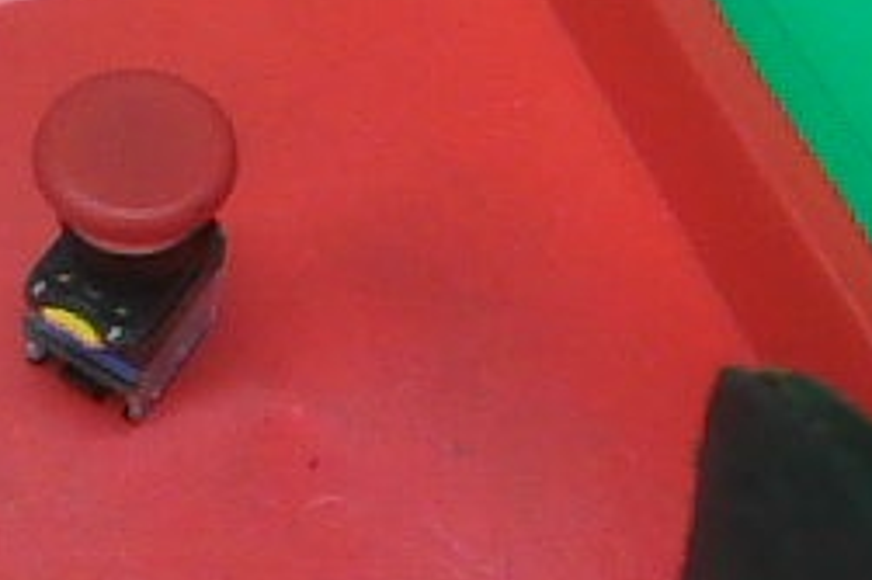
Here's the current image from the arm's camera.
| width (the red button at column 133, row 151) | 3.6 centimeters. |
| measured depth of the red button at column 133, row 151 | 31.5 centimeters. |
